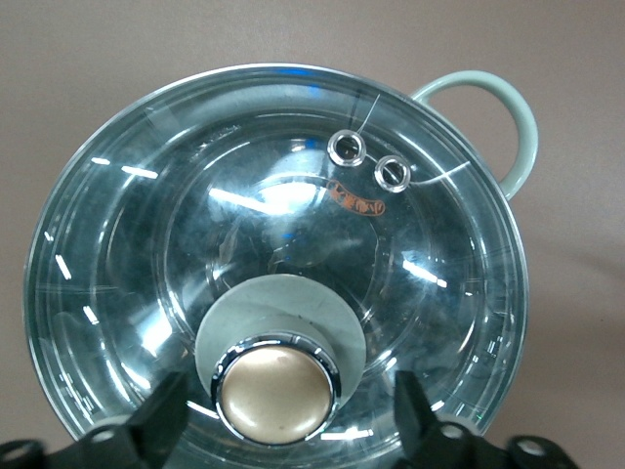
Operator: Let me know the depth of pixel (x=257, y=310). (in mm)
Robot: 146 mm.
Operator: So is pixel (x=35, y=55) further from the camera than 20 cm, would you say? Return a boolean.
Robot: True
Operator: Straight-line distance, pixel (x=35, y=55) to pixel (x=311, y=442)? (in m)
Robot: 0.333 m.
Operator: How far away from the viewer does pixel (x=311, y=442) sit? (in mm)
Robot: 189 mm.
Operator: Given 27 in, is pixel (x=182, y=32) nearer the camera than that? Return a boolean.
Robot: True
